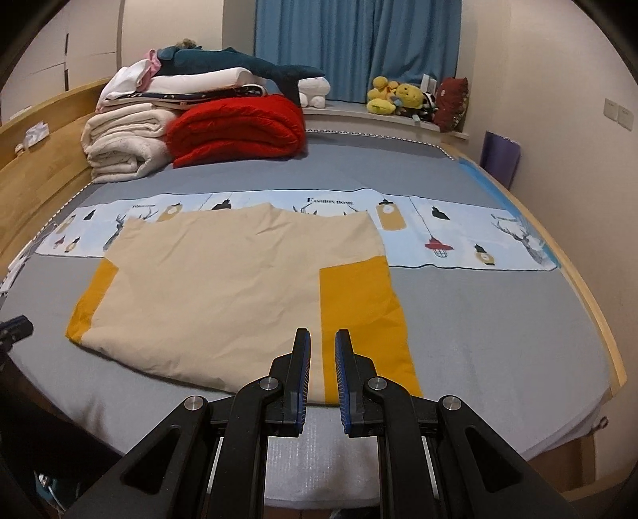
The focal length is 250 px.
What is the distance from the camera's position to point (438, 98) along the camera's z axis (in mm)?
1083

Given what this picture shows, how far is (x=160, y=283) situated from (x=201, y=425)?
15.70 inches

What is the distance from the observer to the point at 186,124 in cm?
70.2

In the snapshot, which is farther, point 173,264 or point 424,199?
point 424,199

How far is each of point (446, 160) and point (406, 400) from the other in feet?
4.194

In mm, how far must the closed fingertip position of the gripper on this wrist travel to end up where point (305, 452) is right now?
198

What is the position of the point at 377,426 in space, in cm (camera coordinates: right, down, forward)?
(1.7, 4.7, 6.2)

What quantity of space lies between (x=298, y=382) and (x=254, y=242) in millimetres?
370

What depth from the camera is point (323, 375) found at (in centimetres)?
28.0

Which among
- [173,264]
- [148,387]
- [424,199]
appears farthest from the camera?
[424,199]

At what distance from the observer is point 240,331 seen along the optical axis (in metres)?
0.310

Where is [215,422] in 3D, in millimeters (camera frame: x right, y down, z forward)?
(-34, 50, 65)

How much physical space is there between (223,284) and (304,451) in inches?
10.39

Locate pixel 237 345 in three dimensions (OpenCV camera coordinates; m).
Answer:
(-0.106, 0.096, 0.297)

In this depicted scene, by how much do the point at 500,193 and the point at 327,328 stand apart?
88.5 cm

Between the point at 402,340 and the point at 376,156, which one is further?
the point at 376,156

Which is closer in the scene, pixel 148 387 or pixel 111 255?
pixel 148 387

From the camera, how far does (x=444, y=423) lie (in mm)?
56

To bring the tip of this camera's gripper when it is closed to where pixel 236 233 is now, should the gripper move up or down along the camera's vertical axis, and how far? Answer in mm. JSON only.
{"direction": "up", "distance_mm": 107}

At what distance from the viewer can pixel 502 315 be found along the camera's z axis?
371mm

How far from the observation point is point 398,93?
109.9 cm

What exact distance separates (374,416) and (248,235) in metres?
0.416

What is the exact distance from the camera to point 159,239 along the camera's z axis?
0.454m

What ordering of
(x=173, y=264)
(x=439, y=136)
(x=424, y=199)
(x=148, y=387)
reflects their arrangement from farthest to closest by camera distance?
(x=439, y=136) → (x=424, y=199) → (x=173, y=264) → (x=148, y=387)

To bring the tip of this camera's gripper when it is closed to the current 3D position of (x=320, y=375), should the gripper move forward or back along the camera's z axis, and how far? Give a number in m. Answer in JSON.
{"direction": "forward", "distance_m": 0.152}

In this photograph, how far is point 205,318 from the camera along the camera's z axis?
1.024 feet

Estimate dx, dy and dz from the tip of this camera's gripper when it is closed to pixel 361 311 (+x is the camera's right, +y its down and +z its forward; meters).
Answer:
(0.056, 0.018, 0.204)
